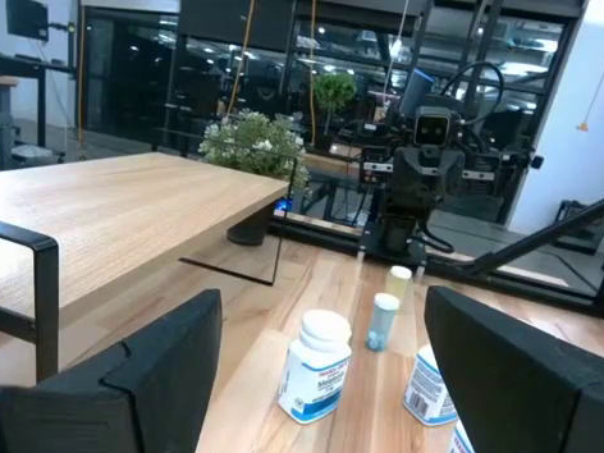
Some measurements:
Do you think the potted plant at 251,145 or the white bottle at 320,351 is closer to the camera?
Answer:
Of the white bottle at 320,351 and the potted plant at 251,145, the one nearer the lens is the white bottle.
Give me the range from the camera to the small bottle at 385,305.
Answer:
In this image, the depth of the small bottle at 385,305 is roughly 44.6 cm.
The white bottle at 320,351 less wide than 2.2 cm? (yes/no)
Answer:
No
